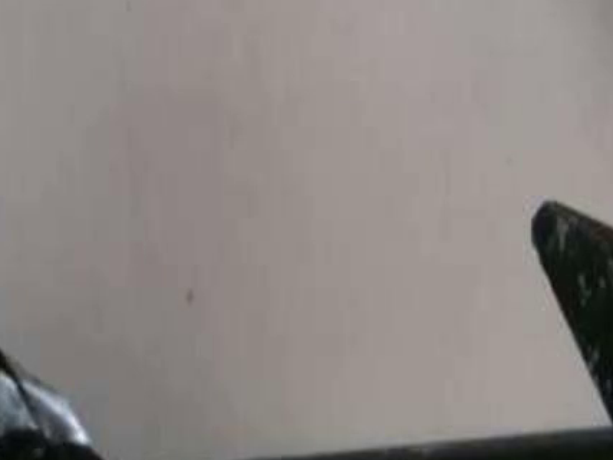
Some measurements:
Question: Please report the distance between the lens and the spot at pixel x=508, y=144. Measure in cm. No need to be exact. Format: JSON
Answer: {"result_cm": 48}

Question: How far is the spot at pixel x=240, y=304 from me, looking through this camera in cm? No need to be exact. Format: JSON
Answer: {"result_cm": 49}

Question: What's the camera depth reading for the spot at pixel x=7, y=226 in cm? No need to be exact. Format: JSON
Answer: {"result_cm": 44}

